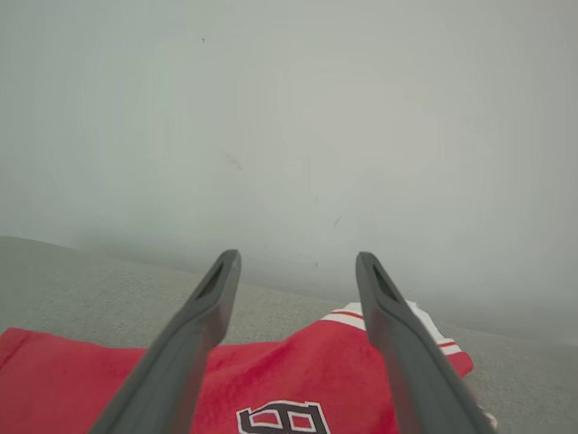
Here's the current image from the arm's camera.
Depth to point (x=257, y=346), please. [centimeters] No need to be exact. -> 27cm.
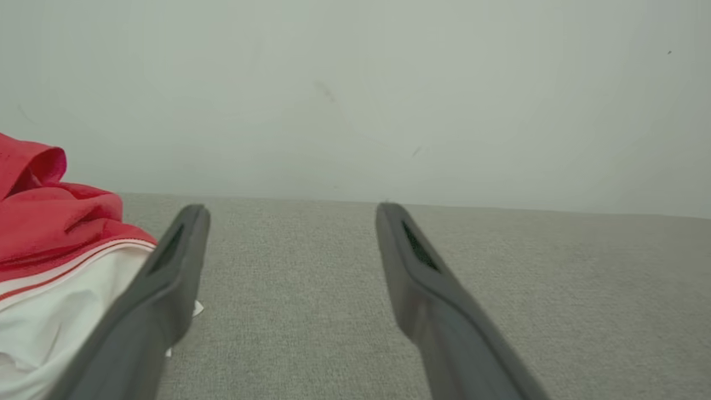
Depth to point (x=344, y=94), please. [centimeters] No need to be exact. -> 58cm.
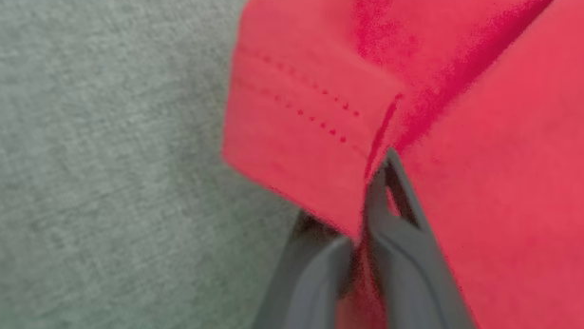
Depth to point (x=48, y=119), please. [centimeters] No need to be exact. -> 10cm.
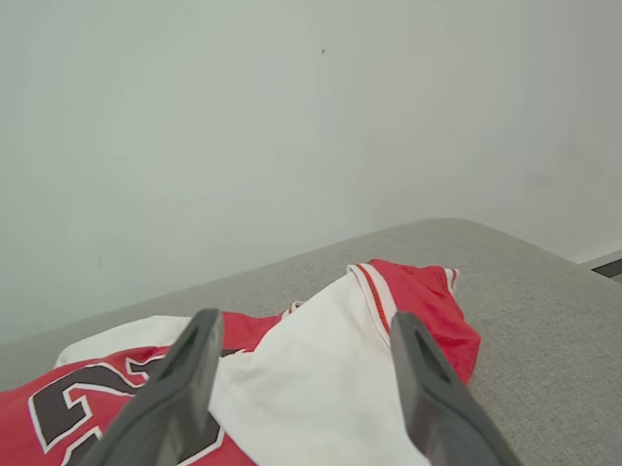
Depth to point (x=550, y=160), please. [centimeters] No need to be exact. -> 73cm.
